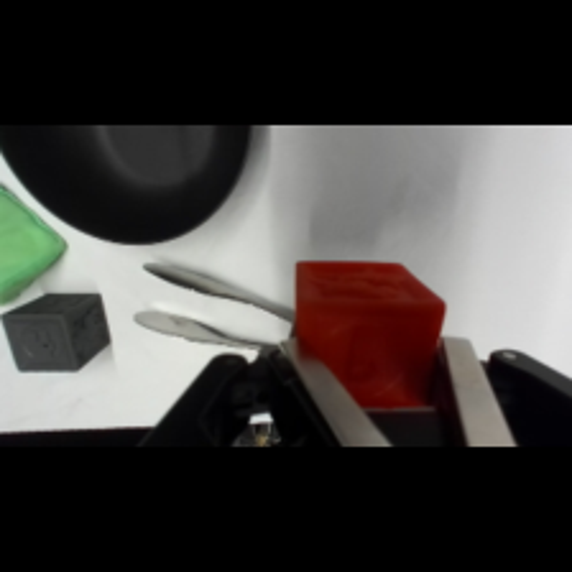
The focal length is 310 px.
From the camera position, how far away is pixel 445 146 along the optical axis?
24.7 cm

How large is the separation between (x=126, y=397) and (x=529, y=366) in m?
0.360

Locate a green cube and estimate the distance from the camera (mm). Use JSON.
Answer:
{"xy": [26, 248], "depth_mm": 268}

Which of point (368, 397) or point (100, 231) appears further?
point (100, 231)

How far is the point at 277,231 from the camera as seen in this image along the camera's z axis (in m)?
0.273

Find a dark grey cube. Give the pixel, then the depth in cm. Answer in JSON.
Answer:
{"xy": [54, 330], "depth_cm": 25.9}

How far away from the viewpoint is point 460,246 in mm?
270

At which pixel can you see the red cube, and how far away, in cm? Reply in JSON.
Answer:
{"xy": [368, 325], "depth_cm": 11.0}

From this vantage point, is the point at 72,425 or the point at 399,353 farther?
the point at 72,425

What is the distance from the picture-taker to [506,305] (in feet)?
0.933

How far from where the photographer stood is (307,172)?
25.7 centimetres

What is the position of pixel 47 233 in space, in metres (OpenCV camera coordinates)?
(-0.215, -0.051, 0.277)

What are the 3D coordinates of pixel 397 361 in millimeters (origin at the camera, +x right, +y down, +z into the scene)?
(40, 26, 113)

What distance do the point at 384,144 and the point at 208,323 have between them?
0.224 meters

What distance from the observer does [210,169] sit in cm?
25.2

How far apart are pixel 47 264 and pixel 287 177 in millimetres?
227

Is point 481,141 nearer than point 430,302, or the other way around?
point 430,302

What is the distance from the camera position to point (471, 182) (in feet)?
0.833

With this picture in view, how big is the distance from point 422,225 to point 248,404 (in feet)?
0.744

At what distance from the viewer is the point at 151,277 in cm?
29.3

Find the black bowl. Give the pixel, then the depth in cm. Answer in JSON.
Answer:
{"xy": [128, 180], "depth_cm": 25.9}
